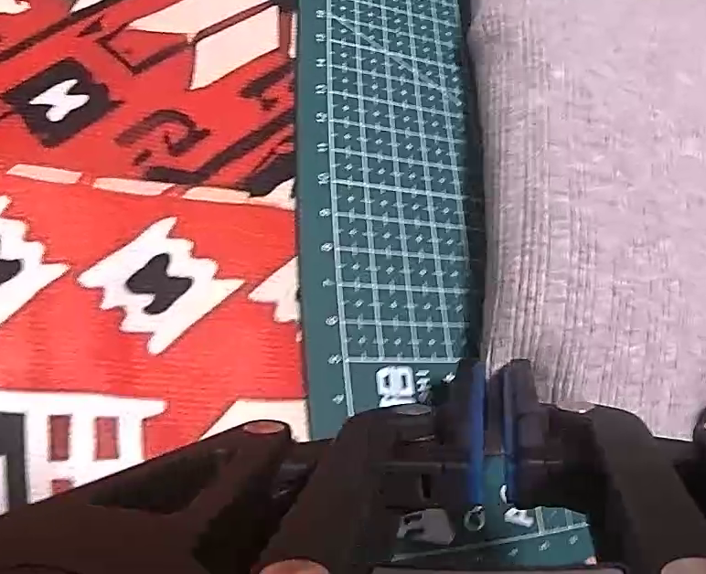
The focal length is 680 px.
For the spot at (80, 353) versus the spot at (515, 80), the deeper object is the spot at (515, 80).
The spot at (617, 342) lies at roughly 16.5 centimetres from the camera.
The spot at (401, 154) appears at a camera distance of 20.0 centimetres.
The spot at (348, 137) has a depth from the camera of 19.5 centimetres.
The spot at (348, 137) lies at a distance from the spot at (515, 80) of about 5.3 centimetres.
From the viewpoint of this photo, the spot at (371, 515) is 7.9 centimetres away.
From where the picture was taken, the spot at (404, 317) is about 18.1 centimetres away.
